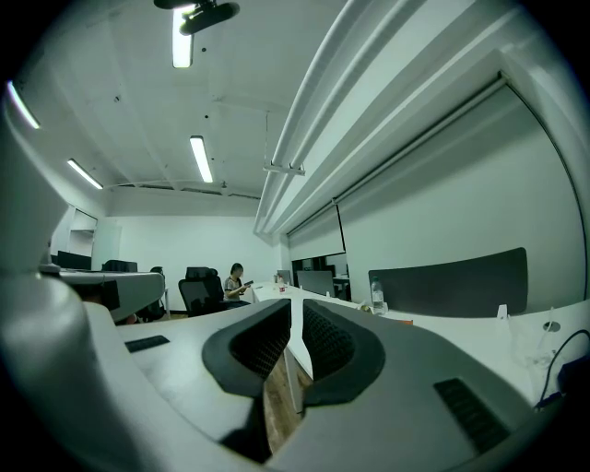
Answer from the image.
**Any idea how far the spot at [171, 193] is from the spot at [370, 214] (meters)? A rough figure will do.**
Just about 4.79 meters.

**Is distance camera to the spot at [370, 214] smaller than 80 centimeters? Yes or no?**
No

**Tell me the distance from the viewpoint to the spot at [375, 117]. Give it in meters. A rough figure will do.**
Approximately 0.77 meters.

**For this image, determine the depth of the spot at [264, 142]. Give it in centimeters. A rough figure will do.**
Maybe 229 centimeters.

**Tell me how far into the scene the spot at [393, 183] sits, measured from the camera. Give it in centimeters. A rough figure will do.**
The depth is 92 centimeters.

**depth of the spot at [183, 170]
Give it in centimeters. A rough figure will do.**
The camera is 270 centimeters from the spot at [183, 170].

